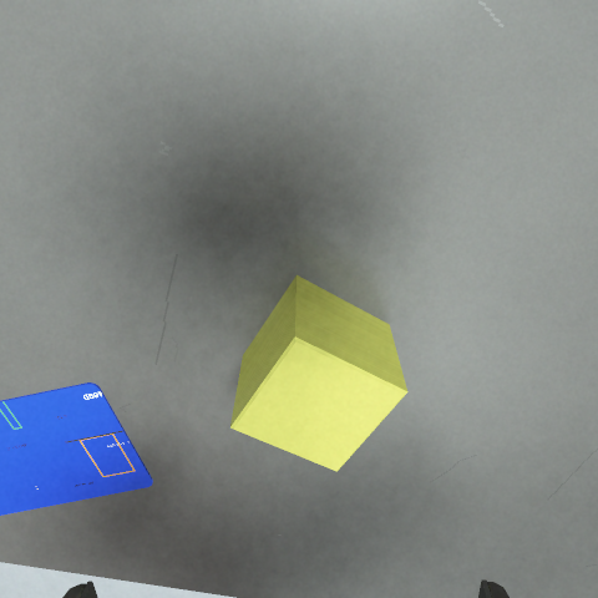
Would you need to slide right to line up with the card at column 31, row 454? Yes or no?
No.
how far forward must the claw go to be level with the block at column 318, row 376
The block at column 318, row 376 is 1.8 inches ahead.
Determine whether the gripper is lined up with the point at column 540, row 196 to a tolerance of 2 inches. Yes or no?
No.
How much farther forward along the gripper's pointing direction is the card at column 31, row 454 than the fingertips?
3.1 inches along the approach axis.
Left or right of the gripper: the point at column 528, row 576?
Hmm, right.
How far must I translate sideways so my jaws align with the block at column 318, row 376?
0.2 inches right, more or less.
